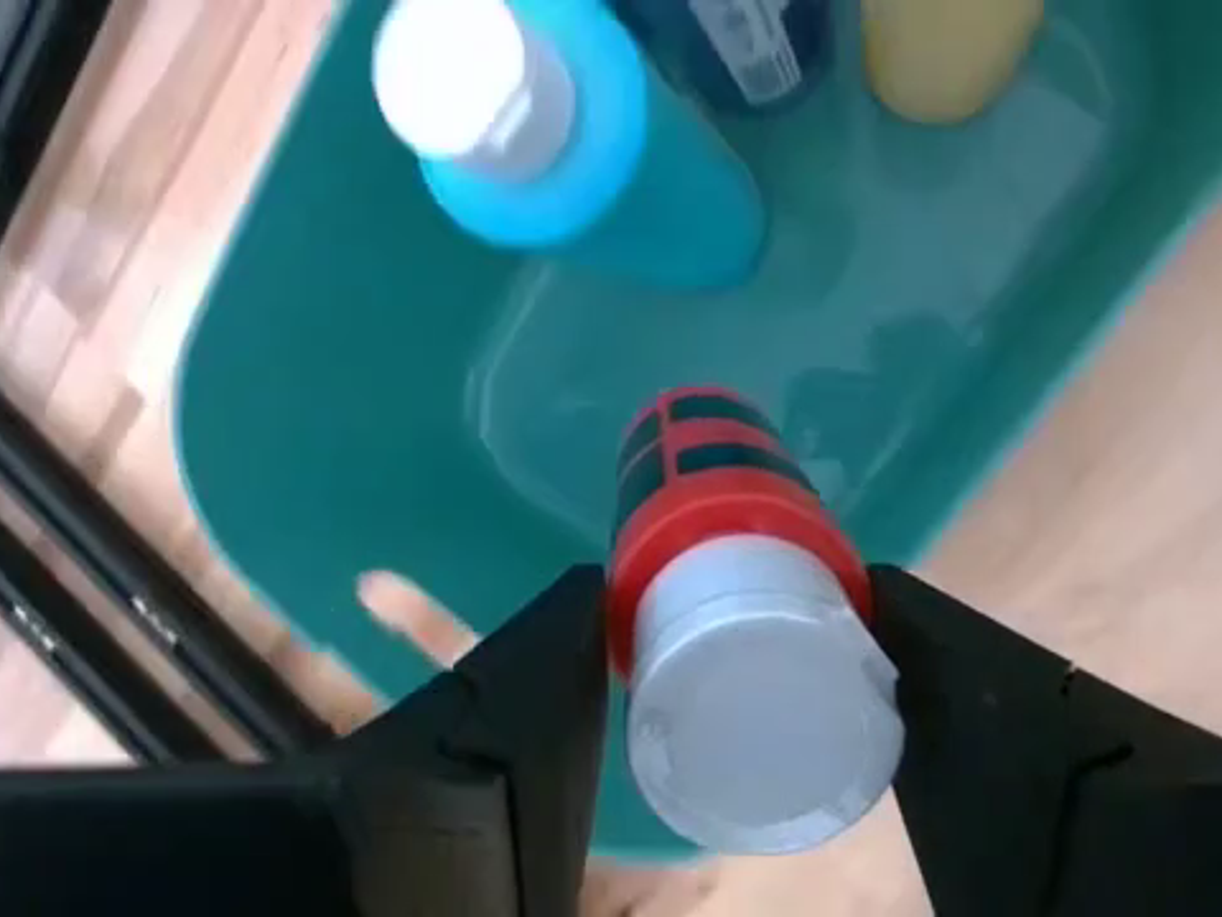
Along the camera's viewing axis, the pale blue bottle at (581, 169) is 15.3 cm out.
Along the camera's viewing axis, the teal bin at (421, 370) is 29.0 cm out.
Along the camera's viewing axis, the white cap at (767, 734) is 7.9 cm out.
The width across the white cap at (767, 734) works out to 2.5 cm.
